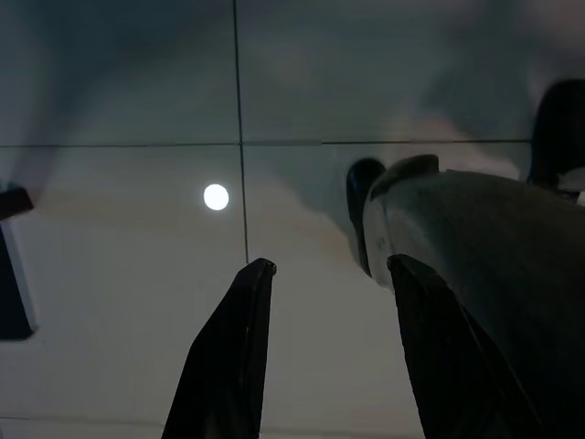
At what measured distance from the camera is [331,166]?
59.0 cm

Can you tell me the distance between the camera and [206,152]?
0.604 m

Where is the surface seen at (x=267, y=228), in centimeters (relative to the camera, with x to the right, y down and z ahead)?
(-4.8, 1.8, 62.8)

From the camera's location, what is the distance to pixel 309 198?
60.5 cm

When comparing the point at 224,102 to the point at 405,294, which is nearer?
the point at 405,294

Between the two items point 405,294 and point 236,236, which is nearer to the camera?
point 405,294

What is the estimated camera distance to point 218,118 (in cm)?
59.2

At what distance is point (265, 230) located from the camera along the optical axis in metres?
0.630

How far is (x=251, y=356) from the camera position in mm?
73

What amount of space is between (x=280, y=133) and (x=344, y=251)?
21.7 centimetres

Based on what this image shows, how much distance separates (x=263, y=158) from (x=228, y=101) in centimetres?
10.3

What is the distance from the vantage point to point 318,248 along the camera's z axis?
2.050 ft

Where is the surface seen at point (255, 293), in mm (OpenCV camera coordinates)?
(-9, 17, 86)

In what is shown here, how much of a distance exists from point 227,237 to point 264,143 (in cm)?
17.2

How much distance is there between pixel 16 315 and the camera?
27.40 inches

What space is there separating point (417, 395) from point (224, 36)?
0.583 metres

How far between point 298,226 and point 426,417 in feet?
1.768

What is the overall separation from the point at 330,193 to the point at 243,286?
51.9 centimetres

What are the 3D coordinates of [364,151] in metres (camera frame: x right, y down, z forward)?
(0.106, -0.103, 0.581)

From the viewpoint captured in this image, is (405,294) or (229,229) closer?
(405,294)

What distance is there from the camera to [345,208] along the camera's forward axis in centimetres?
59.8
